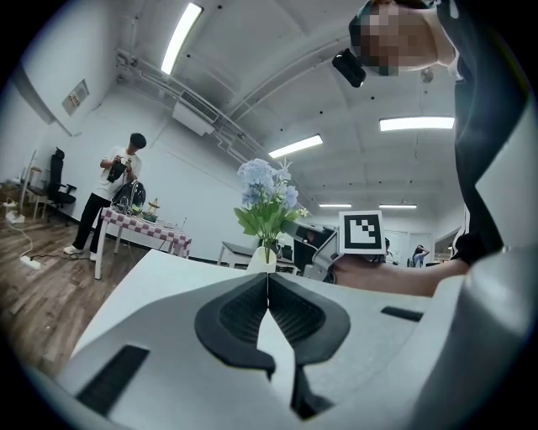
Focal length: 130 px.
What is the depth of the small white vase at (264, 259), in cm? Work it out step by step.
Physical span ≈ 5.7 cm
Edges: (250, 259), (276, 259)
Span in the image = 276 − 250 = 26 px
Depth = focal length × physical span / span in the image = 130 × 5.7 / 26 = 28.5 cm
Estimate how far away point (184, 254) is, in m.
1.270
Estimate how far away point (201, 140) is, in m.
2.591
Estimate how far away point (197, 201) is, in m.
2.711
